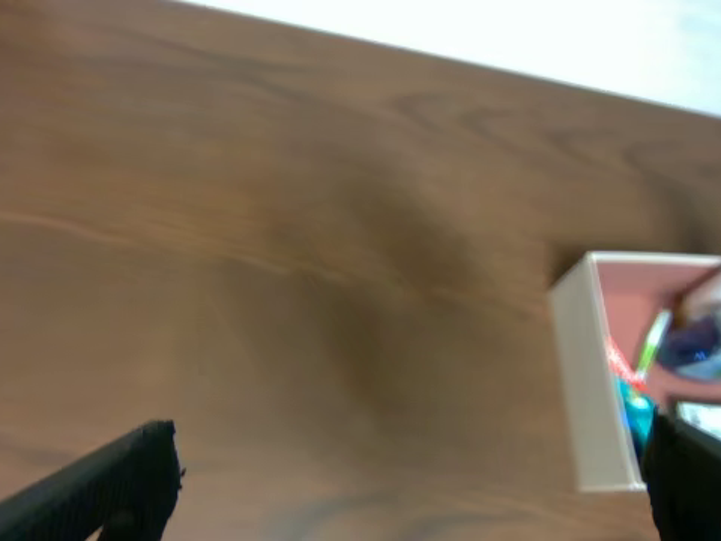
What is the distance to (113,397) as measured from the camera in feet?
1.419

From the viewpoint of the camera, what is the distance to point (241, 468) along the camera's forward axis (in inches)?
16.15

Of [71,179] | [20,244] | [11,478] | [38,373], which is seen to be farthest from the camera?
[71,179]

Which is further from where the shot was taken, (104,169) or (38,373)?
(104,169)

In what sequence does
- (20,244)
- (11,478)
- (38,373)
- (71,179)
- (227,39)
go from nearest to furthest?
(11,478) → (38,373) → (20,244) → (71,179) → (227,39)

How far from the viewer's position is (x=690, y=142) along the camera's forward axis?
594 mm

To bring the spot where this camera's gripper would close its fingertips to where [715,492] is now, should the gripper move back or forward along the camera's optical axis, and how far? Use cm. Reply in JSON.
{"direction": "back", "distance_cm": 2.5}

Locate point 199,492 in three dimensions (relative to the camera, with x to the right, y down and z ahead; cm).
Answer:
(-12.9, 17.8, 40.2)

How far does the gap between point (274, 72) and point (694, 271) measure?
514 mm

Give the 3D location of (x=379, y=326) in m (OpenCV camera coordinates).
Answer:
(0.019, 0.054, 0.468)

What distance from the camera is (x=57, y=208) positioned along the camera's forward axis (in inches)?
20.12

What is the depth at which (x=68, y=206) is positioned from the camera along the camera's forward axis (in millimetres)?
512

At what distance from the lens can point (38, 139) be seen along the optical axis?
54.8cm

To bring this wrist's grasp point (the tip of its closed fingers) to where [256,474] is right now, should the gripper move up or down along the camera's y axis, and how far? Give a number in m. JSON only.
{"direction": "down", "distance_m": 0.134}

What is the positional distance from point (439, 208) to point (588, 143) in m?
0.221

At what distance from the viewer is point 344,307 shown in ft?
1.561

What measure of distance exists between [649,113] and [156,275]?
0.627 m

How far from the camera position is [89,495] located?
74 millimetres

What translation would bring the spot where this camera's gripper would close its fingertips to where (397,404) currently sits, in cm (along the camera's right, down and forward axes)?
(2.6, 8.7, 34.2)

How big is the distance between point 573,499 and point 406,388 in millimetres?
173

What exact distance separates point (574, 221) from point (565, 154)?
3.80 inches

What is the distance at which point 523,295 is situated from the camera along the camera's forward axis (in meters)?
0.489

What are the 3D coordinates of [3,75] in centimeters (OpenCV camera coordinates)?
(-40.1, -22.0, 58.4)

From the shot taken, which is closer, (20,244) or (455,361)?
(455,361)

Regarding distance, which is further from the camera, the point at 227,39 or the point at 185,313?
the point at 227,39

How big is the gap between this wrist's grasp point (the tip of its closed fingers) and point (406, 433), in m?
0.351

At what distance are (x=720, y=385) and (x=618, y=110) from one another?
14.28 inches
